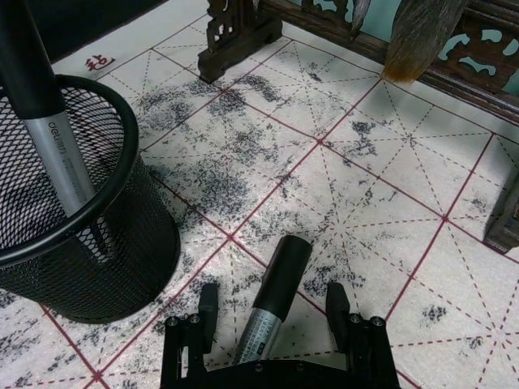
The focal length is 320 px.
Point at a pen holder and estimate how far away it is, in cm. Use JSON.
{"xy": [98, 263], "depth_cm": 12.7}
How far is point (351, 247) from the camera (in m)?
0.194
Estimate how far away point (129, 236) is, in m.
0.134
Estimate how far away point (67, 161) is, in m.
0.139
